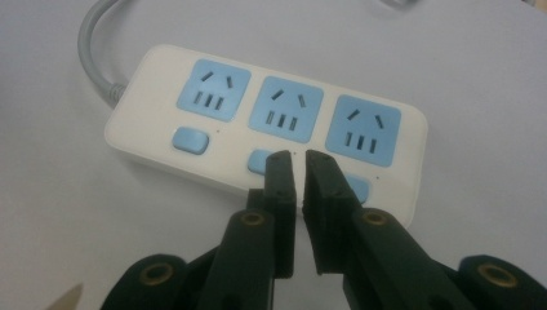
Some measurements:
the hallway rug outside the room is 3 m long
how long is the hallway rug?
the hallway rug is 3 m long.
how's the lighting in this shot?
a bit dim and hazy
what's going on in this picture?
a black two-fingered gripper is held over a white power strip with blue sockets and buttons, lying on a pale surface.
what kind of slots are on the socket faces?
each one has two slanted slots above a row of three upright ones.
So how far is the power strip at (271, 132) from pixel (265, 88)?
27 mm
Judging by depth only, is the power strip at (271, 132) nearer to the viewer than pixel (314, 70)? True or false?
true
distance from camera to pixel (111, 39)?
207 mm
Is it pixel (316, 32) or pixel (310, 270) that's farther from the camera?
pixel (316, 32)
